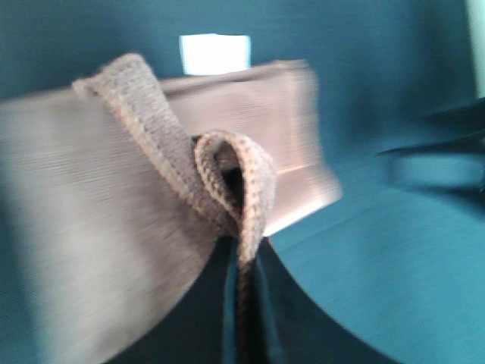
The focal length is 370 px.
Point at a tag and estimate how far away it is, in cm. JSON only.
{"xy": [216, 53], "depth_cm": 24.7}
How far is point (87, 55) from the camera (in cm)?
20.8
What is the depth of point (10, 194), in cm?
19.0
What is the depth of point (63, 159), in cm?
20.2
